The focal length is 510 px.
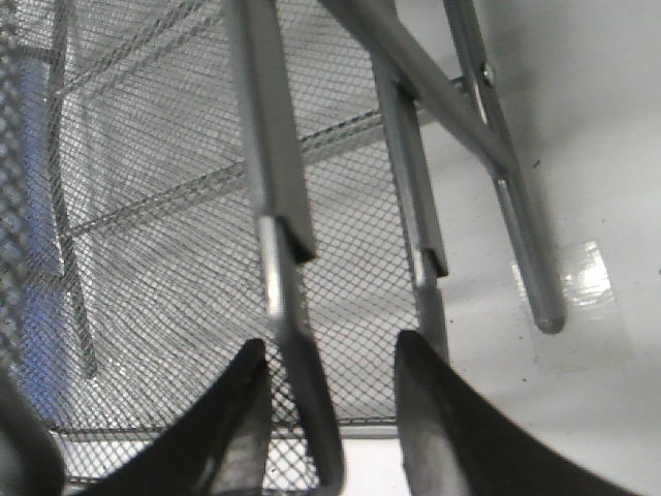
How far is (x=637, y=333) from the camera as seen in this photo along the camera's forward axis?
16.8cm

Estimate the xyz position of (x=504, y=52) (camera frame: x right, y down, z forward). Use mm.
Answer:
(69, -71, 199)

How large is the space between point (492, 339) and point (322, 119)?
123 millimetres

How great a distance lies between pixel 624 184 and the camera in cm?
17.3

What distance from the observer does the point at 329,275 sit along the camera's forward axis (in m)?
0.235

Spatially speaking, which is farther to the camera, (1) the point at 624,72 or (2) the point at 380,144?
(2) the point at 380,144

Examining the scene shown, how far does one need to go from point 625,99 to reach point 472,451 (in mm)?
156

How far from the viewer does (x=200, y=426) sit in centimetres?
7.7

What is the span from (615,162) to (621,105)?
0.064 feet

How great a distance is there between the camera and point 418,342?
10.1 cm

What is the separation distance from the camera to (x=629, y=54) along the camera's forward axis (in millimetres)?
175

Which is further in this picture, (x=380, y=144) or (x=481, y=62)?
(x=380, y=144)

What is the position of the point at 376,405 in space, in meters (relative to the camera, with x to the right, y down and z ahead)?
(0.008, 0.027, 0.082)

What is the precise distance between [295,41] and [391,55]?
146mm

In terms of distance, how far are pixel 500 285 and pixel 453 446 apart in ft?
0.446

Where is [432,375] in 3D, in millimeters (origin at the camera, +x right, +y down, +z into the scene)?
(18, 23, 86)

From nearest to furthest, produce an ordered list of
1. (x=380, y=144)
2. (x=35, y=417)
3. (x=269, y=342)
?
(x=35, y=417), (x=380, y=144), (x=269, y=342)

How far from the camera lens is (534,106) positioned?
191 mm

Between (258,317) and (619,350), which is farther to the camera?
(258,317)

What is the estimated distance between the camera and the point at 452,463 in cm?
6.7

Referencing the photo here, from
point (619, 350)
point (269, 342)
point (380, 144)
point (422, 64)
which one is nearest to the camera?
point (422, 64)

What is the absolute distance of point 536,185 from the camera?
18.9 centimetres

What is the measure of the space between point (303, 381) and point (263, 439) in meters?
0.015
